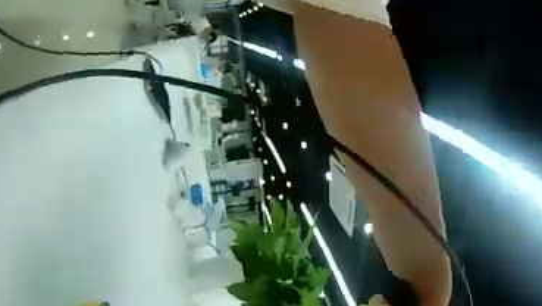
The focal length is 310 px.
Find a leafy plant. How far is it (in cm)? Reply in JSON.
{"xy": [281, 286], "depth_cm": 61.8}
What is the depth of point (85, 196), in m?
0.26
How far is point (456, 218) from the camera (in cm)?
240.8
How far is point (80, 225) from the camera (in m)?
0.24
